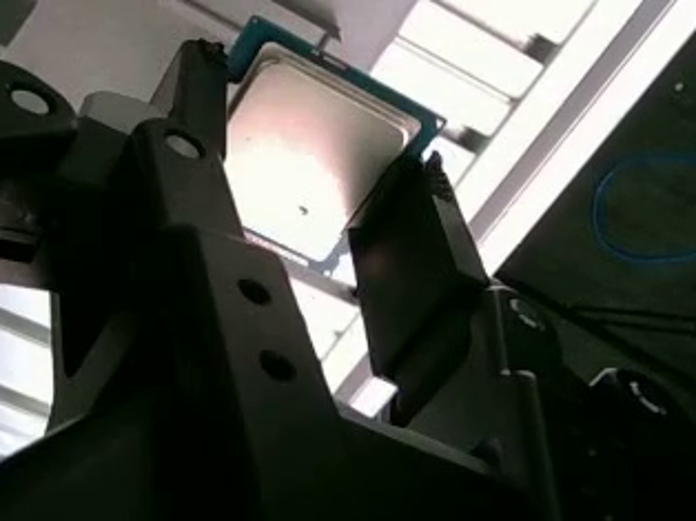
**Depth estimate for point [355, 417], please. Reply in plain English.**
The z-distance from the camera to point [355, 417] is 0.089 metres.

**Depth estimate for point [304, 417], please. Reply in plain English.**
The z-distance from the camera to point [304, 417] is 0.077 metres.

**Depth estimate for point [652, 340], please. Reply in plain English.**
The z-distance from the camera to point [652, 340] is 1.411 metres.

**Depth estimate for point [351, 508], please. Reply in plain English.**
The z-distance from the camera to point [351, 508] is 0.071 metres.

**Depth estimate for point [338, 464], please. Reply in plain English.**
The z-distance from the camera to point [338, 464] is 0.075 metres.

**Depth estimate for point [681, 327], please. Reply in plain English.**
The z-distance from the camera to point [681, 327] is 1.378 metres.

